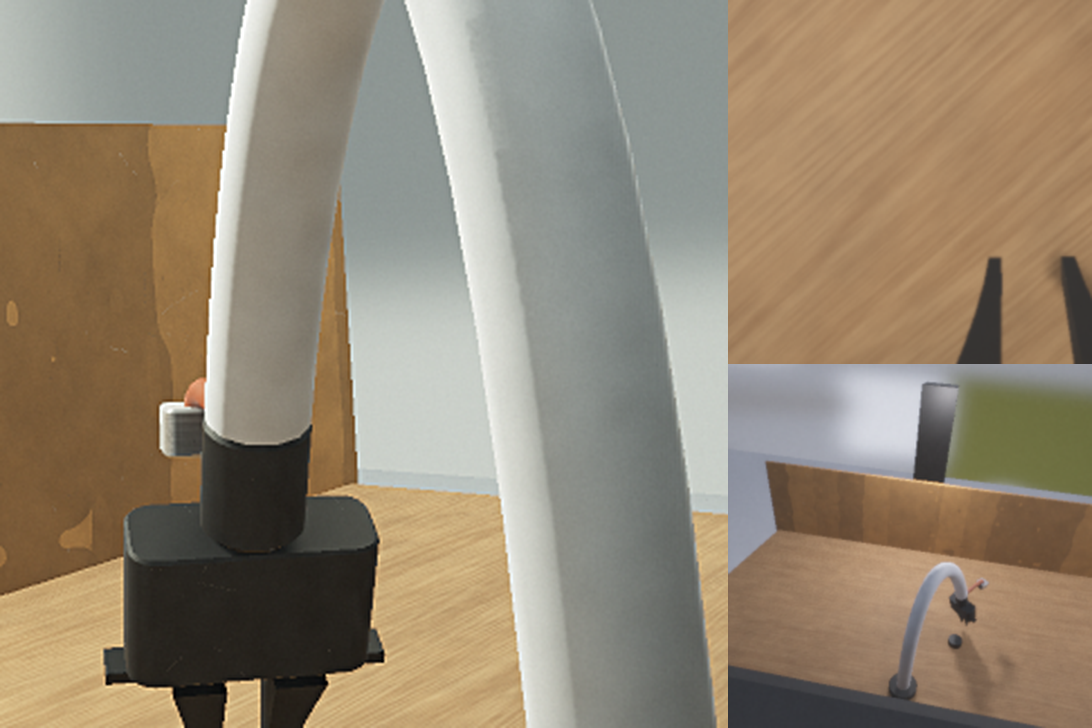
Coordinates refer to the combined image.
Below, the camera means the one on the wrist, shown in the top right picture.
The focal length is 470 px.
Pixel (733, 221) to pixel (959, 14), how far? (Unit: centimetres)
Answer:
12.8
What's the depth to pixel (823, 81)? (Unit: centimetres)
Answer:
19.9
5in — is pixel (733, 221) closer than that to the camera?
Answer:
no
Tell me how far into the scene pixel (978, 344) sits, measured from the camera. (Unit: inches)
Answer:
4.9
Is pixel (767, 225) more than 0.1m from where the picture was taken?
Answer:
yes
